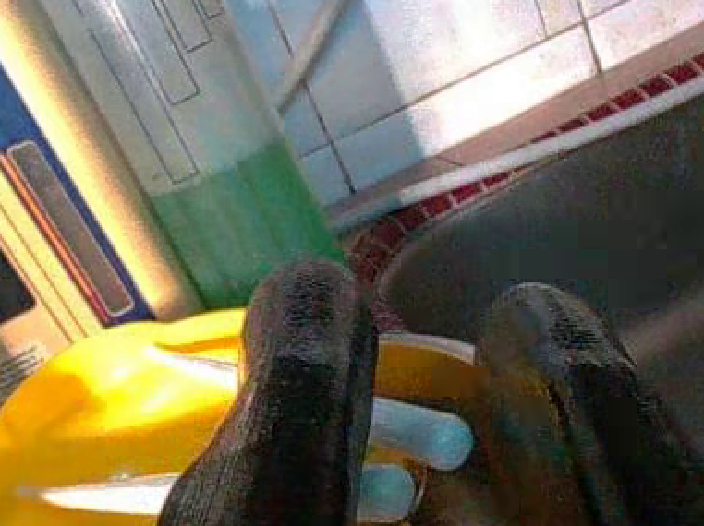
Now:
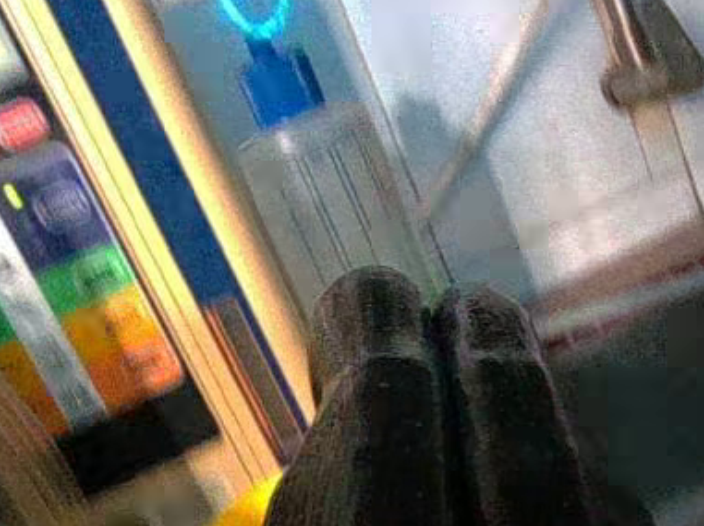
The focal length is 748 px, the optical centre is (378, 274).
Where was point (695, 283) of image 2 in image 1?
[586, 136]
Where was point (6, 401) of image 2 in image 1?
out of view
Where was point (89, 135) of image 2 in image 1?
out of view
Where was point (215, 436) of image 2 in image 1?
[27, 302]
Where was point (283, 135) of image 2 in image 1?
out of view
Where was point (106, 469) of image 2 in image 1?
out of view
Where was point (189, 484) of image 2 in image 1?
[2, 358]
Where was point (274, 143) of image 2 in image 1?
out of view
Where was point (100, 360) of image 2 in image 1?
out of view
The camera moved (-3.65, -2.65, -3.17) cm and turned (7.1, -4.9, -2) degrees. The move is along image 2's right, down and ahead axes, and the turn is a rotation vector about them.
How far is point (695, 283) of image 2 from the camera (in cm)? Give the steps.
Same point in image 1: (586, 136)
Lens distortion: small
With the camera's turn undone = (586, 136) rotated by (-7.1, 4.9, 2) degrees = (656, 236)
Parallax in y = 236 - 283 = -47 px
Pixels from centre = 236 - 274 = -38 px
Depth = (focal length · move down - pixels from centre · move ahead) / parallax = (748 · (-2.65) - (-38) · (-3.17)) / (-47) = (-1982.2 - 120.46) / (-47) = -2102.66 / (-47) = 44.7 cm
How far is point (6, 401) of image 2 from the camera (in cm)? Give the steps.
Same point in image 1: out of view, so can't triangulate
Depth ≈ 25.7 cm
